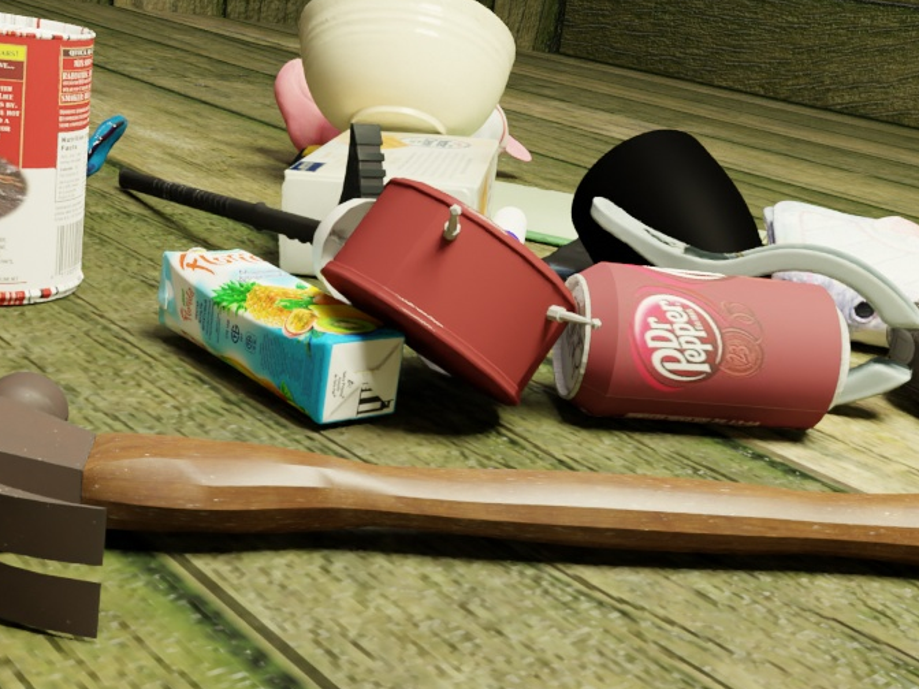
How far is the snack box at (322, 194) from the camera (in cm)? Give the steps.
Edges: (278, 237), (497, 163)
True size across the line of sight: about 13.9 cm
Apparent size = sqrt((497 - 278)^2 + (237 - 163)^2) = 231 px
Focal length: about 1250 px
Depth = focal length * true size / apparent size = 1250 * 13.9 / 231 = 75.2 cm
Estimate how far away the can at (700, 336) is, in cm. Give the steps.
Edges: (558, 337), (848, 367)
True size across the line of sight: about 12.2 cm
Apparent size = sqrt((848 - 558)^2 + (367 - 337)^2) = 292 px
Depth = focal length * true size / apparent size = 1250 * 12.2 / 292 = 52.2 cm
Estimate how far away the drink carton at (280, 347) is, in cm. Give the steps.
Edges: (160, 269), (396, 399)
True size across the line of sight: about 10.7 cm
Apparent size = sqrt((396 - 160)^2 + (399 - 269)^2) = 269 px
Depth = focal length * true size / apparent size = 1250 * 10.7 / 269 = 49.7 cm
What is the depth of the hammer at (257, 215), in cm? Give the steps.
Edges: (118, 184), (381, 133)
True size across the line of sight: about 14.6 cm
Apparent size = sqrt((381 - 118)^2 + (184 - 133)^2) = 268 px
Depth = focal length * true size / apparent size = 1250 * 14.6 / 268 = 68.1 cm
